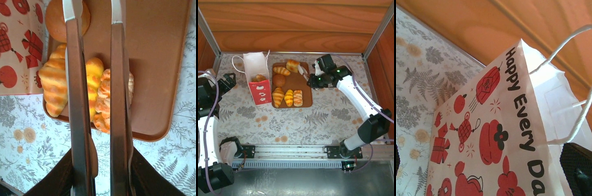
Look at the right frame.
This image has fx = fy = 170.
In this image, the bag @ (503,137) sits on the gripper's right.
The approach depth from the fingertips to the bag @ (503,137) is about 0.086 m.
